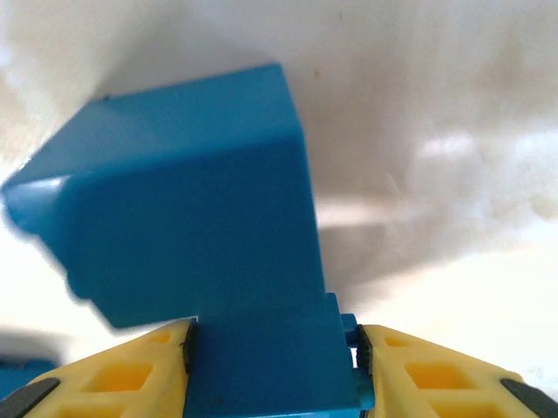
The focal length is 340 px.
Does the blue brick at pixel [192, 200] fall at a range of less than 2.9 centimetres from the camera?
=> no
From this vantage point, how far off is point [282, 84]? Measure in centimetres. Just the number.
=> 5.7
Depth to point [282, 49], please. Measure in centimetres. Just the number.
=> 6.3
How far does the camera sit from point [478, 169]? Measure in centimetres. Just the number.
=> 8.4
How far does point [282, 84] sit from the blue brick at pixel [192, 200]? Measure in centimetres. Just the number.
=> 2.5
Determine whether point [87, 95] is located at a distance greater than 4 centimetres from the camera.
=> yes
